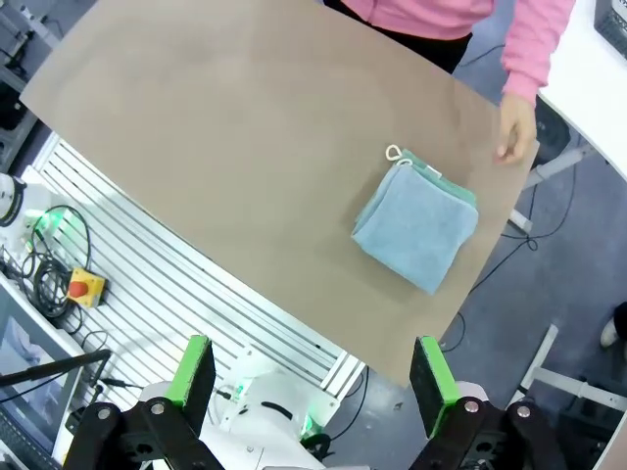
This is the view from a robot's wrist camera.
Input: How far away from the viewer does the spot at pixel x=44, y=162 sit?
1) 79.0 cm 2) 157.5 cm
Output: 1
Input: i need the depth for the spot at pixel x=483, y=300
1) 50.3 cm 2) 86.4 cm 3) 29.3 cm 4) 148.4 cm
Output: 4
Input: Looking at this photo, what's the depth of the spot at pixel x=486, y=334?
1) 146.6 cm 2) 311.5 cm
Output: 1
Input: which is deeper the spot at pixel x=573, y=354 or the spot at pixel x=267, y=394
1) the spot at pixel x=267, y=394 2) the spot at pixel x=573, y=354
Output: 2
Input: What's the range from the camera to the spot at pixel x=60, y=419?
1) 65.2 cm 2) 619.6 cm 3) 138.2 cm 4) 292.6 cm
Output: 1
